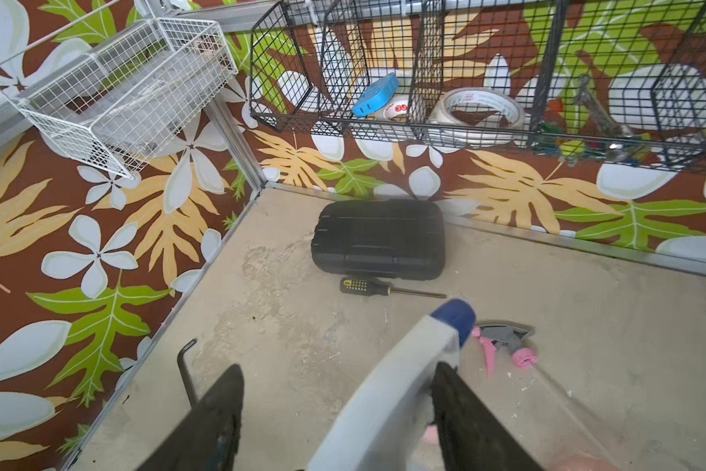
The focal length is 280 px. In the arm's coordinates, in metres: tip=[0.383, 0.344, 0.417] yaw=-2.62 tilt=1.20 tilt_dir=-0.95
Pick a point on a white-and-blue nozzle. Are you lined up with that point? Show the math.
White-and-blue nozzle: pixel (405, 381)
Spot straight below the gripper: (405, 463)
Error right in the image ≈ 0.023 m
Error up in the image ≈ -0.005 m, ignoring height (the point only appears above the landing spot because of the viewpoint)
Image right, in the arm's axes = (cos(yaw), sin(yaw)) = (cos(-2.62), sin(-2.62)) = (-0.867, -0.498)
Image up, in the arm's axes = (-sin(yaw), cos(yaw)) = (0.498, -0.867)
Move = error right × image right + error up × image up = 0.023 × (-0.867, -0.498) + (-0.005) × (0.498, -0.867) = (-0.022, -0.007) m
New position = tip + move = (0.383, 0.344) + (-0.022, -0.007) = (0.361, 0.337) m
Length of the move = √((-0.022)² + (-0.007)²) = 0.023 m
Lined up (within 0.02 m)? 0.023 ≥ 0.02, so no
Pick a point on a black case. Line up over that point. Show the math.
Black case: pixel (376, 239)
Spot straight below the gripper: (405, 463)
Error right in the image ≈ -0.003 m
Error up in the image ≈ 0.298 m
Image right, in the arm's axes = (cos(yaw), sin(yaw)) = (cos(-2.62), sin(-2.62)) = (-0.867, -0.498)
Image up, in the arm's axes = (-sin(yaw), cos(yaw)) = (0.498, -0.867)
Move = error right × image right + error up × image up = -0.003 × (-0.867, -0.498) + 0.298 × (0.498, -0.867) = (0.151, -0.257) m
New position = tip + move = (0.383, 0.344) + (0.151, -0.257) = (0.534, 0.087) m
Length of the move = √(0.151² + (-0.257)²) = 0.298 m
Already lined up (within 0.02 m)? 0.298 ≥ 0.02, so no
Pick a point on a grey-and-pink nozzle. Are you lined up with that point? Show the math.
Grey-and-pink nozzle: pixel (504, 336)
Spot straight below the gripper: (405, 463)
Error right in the image ≈ 0.170 m
Error up in the image ≈ 0.141 m
Image right, in the arm's axes = (cos(yaw), sin(yaw)) = (cos(-2.62), sin(-2.62)) = (-0.867, -0.498)
Image up, in the arm's axes = (-sin(yaw), cos(yaw)) = (0.498, -0.867)
Move = error right × image right + error up × image up = 0.170 × (-0.867, -0.498) + 0.141 × (0.498, -0.867) = (-0.077, -0.207) m
New position = tip + move = (0.383, 0.344) + (-0.077, -0.207) = (0.306, 0.137) m
Length of the move = √((-0.077)² + (-0.207)²) = 0.221 m
Lined up (within 0.02 m)? 0.221 ≥ 0.02, so no
